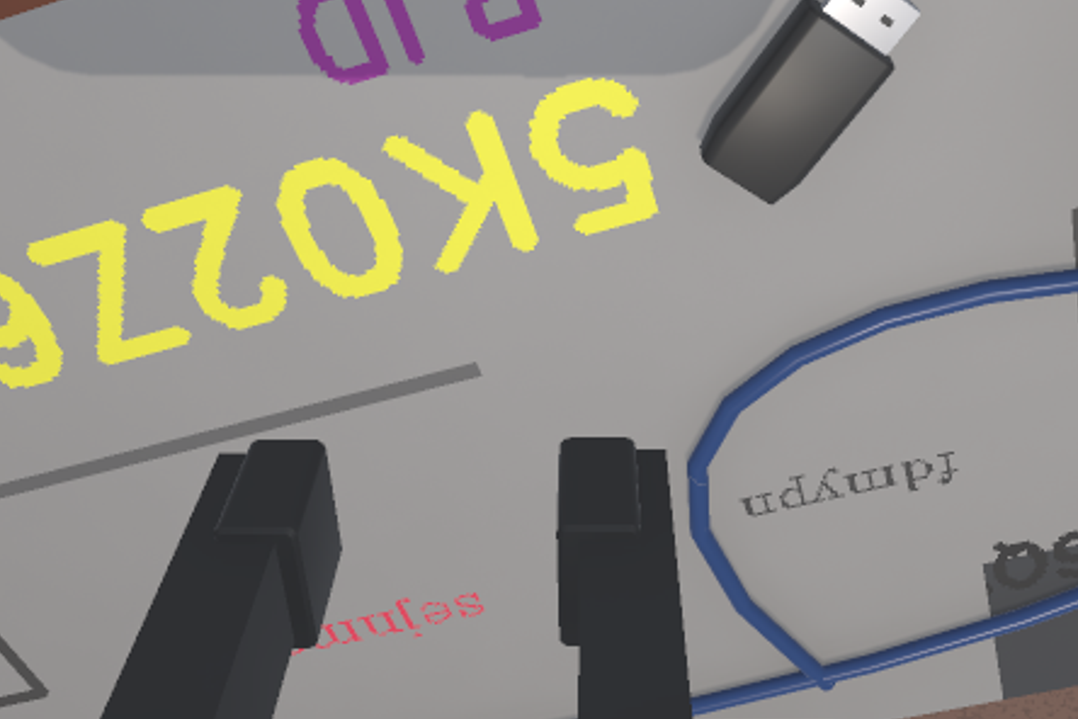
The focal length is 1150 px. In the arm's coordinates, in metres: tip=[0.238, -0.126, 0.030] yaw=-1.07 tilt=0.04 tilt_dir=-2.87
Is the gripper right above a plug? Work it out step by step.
Plug: pixel (807, 86)
Going straight down, the gripper lands at: (508, 119)
Error right in the image ≈ 0.052 m
Error up in the image ≈ 0.010 m
Image right, in the arm's axes = (cos(yaw), sin(yaw)) = (cos(-1.07), sin(-1.07)) = (0.480, -0.877)
Image up, in the arm's axes = (-sin(yaw), cos(yaw)) = (0.877, 0.480)
Move = error right × image right + error up × image up = 0.052 × (0.480, -0.877) + 0.010 × (0.877, 0.480) = (0.034, -0.041) m
New position = tip + move = (0.238, -0.126) + (0.034, -0.041) = (0.272, -0.167) m
Length of the move = √(0.034² + (-0.041)²) = 0.053 m
Lined up (within 0.02 m)? 0.053 ≥ 0.02, so no
